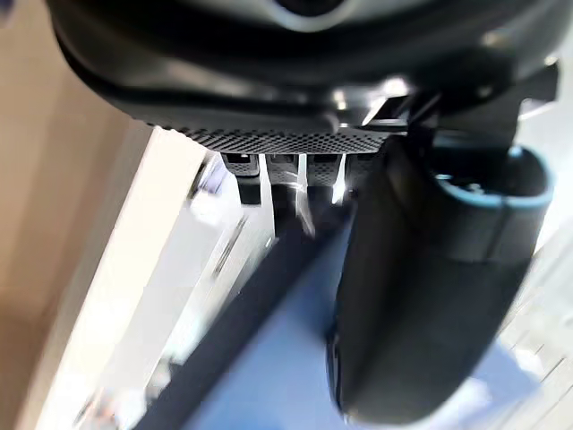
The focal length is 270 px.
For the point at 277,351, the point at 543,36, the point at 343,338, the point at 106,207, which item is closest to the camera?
the point at 543,36

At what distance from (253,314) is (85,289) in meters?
0.192

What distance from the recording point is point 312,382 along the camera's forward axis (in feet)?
0.313

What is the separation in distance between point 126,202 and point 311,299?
179 millimetres

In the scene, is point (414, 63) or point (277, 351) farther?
point (277, 351)

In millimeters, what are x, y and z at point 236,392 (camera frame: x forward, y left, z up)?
(95, 22, -59)

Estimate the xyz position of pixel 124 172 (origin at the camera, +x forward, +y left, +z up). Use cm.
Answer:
(19.3, 12.5, 4.0)

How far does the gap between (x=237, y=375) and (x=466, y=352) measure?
7.3 cm

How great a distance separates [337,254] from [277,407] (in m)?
0.065

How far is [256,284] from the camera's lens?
92 millimetres

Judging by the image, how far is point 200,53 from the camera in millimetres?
42

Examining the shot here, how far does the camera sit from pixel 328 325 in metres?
0.081

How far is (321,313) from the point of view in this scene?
0.081 m

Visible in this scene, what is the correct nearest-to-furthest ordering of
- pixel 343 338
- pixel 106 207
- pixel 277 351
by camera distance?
pixel 343 338 → pixel 277 351 → pixel 106 207

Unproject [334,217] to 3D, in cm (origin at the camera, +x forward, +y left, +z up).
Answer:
(8.0, -1.1, 0.3)

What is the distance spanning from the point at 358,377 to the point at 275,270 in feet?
0.130

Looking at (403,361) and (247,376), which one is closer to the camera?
(403,361)

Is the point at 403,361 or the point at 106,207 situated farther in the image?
the point at 106,207

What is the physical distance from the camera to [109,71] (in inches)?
1.83

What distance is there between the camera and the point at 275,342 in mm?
89

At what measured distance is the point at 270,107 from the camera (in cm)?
4.9

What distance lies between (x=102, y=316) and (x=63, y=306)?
10.9cm

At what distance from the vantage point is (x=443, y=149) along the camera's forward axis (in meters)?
0.047
